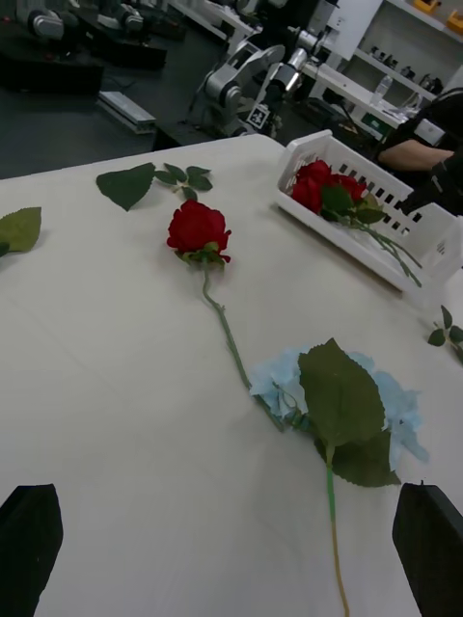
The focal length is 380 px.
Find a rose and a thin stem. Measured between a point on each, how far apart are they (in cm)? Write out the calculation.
Rose: pixel (193, 226), depth ≈ 47.9 cm
Thin stem: pixel (221, 311), depth ≈ 46.6 cm
Offset in the image plane ≈ 11.4 cm
Depth offset = 47.9 - 46.6 = 1.3 cm
Distance = √(offset in the image plane² + depth offset²) = √(11.4² + 1.3²) = 11.5 cm
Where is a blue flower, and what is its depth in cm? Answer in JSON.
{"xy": [402, 416], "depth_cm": 32.2}
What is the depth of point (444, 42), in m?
4.515
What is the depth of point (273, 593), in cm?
27.7
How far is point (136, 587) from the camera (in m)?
0.247
